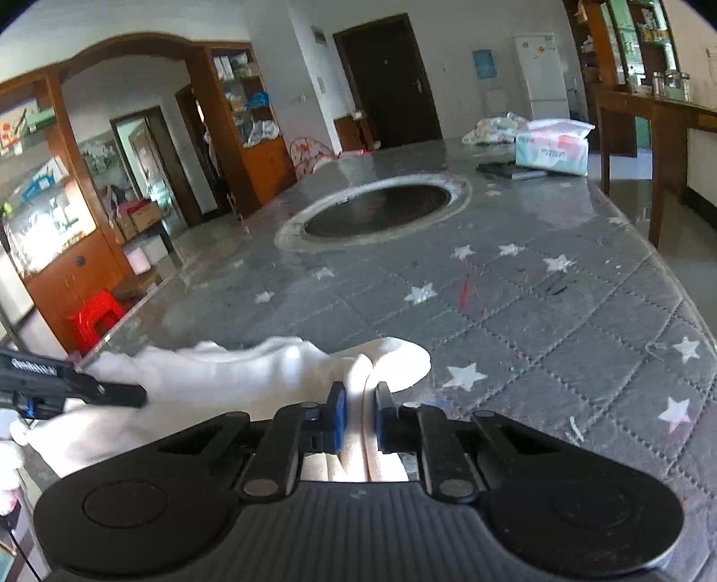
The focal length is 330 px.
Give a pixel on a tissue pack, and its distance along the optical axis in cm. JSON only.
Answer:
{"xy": [552, 150], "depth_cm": 40.4}

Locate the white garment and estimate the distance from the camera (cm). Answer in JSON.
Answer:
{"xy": [252, 380], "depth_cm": 18.6}

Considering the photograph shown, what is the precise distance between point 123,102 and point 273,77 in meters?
2.171

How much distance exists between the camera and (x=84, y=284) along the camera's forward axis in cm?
156.1

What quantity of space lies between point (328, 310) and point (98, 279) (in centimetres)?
215.1

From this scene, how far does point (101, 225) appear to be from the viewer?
5.519 feet

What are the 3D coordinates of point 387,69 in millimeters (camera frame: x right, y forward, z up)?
(401, 3595, 3213)

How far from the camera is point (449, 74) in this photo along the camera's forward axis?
3343 mm

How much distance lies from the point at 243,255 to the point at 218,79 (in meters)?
3.301

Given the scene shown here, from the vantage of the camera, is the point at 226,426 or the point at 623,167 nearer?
the point at 226,426

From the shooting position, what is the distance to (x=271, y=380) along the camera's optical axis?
0.182m

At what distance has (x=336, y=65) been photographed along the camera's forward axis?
3568 millimetres

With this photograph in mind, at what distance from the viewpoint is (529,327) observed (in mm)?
201

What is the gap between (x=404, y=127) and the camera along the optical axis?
13.249 feet

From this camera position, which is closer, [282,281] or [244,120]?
[282,281]

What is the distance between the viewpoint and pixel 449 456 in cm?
6.6

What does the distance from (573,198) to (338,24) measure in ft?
15.473

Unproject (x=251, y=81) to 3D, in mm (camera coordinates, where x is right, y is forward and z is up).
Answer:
(-1266, 3142, 2723)

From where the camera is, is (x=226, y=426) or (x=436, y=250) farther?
(x=436, y=250)
